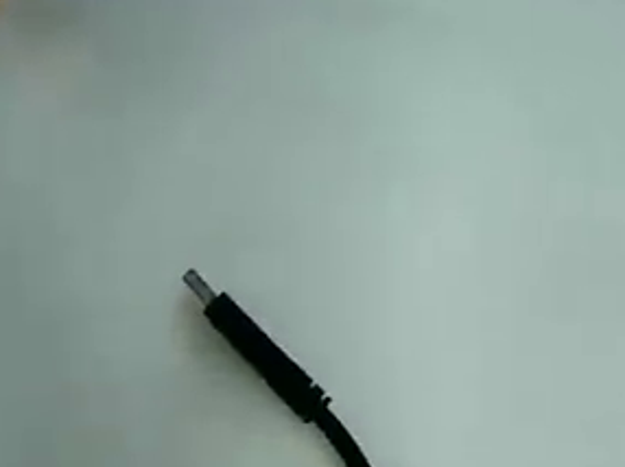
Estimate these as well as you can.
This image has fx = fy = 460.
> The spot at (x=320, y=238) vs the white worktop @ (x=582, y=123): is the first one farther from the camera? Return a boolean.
false
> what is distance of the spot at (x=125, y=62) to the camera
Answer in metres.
Approximately 0.19 metres.
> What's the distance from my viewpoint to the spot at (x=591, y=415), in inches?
Approximately 5 inches.
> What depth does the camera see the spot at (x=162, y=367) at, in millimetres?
I'd estimate 127 millimetres.
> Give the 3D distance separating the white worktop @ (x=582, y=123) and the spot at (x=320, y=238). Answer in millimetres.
About 159 millimetres.
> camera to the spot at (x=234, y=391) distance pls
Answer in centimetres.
13 centimetres, roughly.
